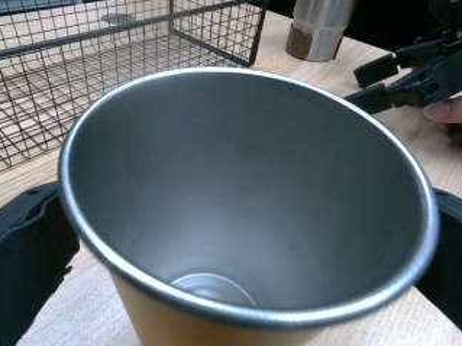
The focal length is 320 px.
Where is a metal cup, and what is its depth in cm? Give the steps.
Pixel: (323, 15)
Opposite edges: (292, 21), (343, 32)
Size in pixels = √((343 - 292)² + (32 - 21)²) = 52 px
Actual size ≈ 6.3 cm
Depth = focal length × actual size / size in pixels = 320 × 6.3 / 52 = 38.8 cm
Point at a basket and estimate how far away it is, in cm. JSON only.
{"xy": [39, 49], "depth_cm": 18.5}
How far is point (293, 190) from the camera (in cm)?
11.4
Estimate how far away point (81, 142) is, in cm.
6.7
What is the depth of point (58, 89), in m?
0.298
